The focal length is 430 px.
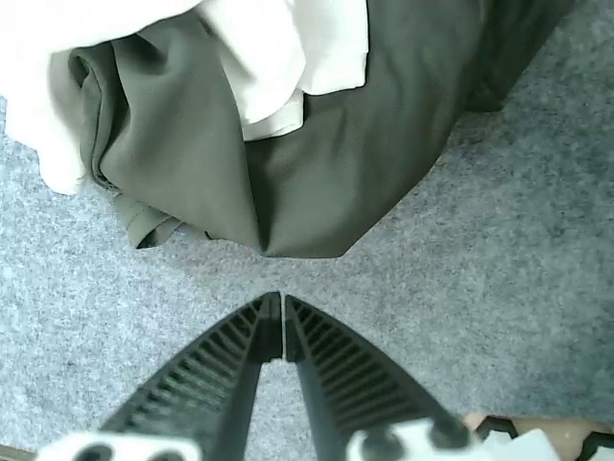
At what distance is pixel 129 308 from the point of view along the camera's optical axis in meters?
0.294

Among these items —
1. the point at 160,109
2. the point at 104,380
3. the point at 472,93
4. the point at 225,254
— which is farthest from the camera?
the point at 104,380

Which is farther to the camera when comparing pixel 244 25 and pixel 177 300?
pixel 177 300

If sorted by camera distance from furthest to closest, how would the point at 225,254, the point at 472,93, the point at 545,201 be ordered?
1. the point at 225,254
2. the point at 545,201
3. the point at 472,93

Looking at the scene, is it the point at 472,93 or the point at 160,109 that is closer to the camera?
the point at 160,109

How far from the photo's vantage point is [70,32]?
16.5cm

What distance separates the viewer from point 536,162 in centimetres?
22.7

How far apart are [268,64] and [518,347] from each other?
0.648ft

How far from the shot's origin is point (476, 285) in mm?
241

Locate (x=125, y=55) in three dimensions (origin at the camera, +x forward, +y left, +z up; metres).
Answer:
(0.175, 0.072, 0.071)

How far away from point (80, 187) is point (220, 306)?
10.8cm

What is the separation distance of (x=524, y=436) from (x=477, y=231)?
0.120m

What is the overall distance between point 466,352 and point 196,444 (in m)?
0.206

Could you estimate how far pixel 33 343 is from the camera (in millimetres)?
313

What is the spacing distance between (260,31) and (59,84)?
8.9 centimetres

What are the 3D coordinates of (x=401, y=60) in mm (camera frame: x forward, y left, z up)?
(182, -40, 71)

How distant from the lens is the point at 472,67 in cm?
18.1

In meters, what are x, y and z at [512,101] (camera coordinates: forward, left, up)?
(0.226, -0.108, 0.067)

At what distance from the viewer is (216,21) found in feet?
0.588

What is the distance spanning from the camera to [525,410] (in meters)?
0.241

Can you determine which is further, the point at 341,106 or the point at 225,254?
the point at 225,254

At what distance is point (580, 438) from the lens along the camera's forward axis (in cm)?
24.5

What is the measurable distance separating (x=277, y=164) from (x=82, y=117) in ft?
0.289
